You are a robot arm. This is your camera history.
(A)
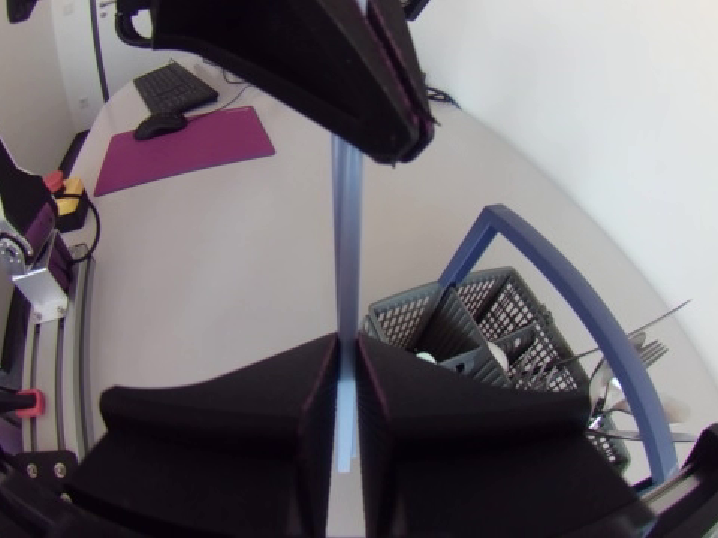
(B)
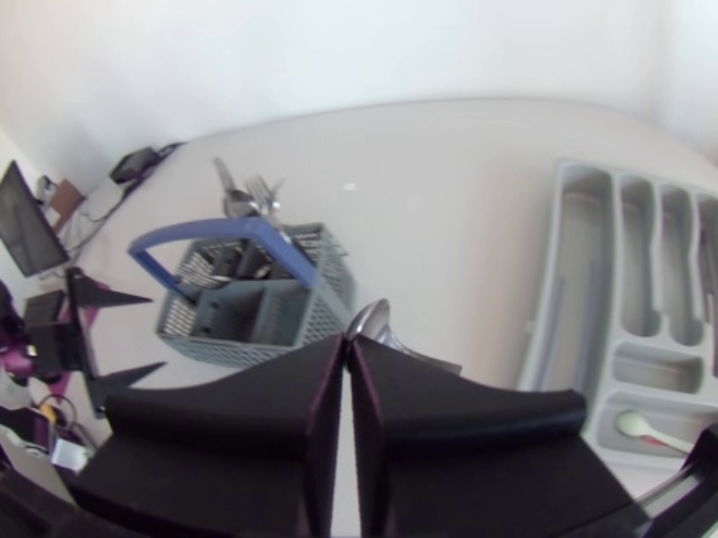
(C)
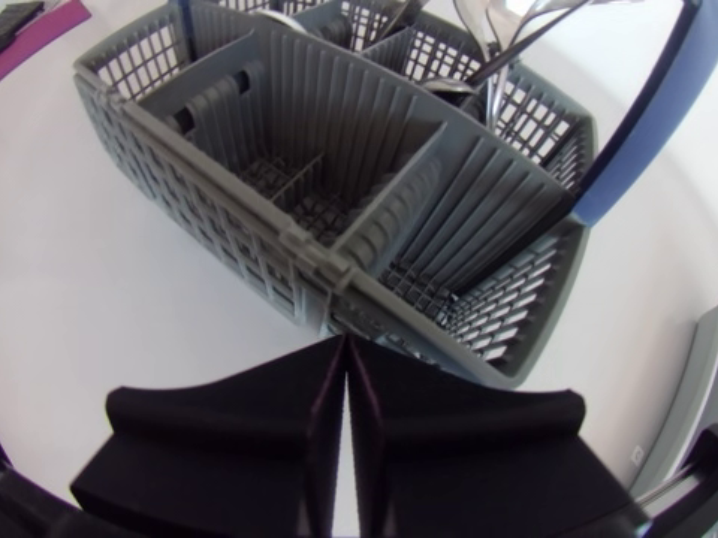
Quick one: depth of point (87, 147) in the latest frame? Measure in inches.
~8.3 inches

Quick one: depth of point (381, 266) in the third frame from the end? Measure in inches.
~17.2 inches

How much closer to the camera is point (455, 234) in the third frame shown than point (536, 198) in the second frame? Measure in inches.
11.4 inches

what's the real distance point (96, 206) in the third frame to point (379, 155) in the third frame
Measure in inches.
~8.2 inches

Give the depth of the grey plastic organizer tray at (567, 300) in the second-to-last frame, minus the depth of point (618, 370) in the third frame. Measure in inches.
5.4 inches

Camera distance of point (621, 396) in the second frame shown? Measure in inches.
~9.5 inches

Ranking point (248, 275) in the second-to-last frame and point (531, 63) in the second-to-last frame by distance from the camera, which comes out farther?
point (531, 63) in the second-to-last frame

